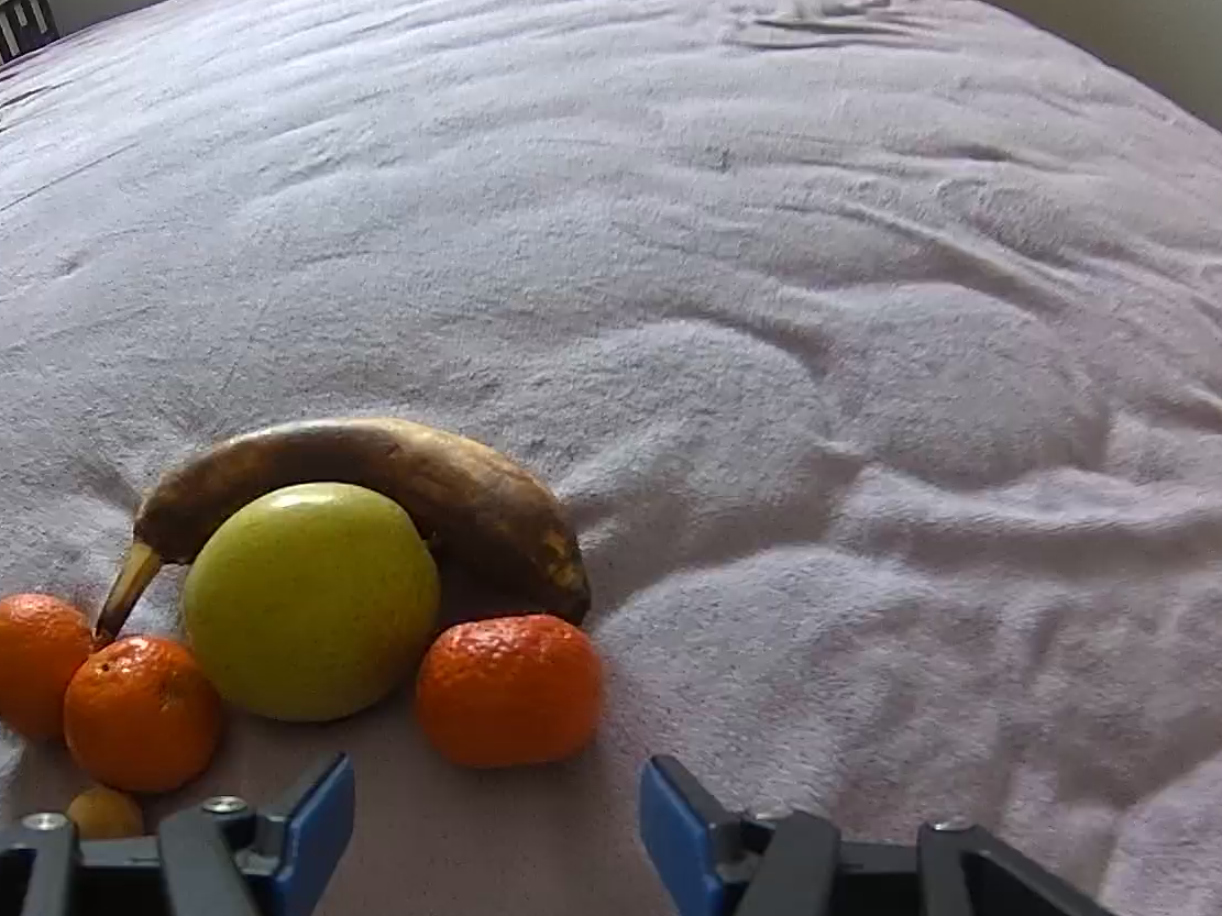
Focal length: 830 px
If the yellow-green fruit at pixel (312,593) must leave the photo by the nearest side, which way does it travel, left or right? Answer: Left
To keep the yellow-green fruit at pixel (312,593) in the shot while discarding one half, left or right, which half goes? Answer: Right
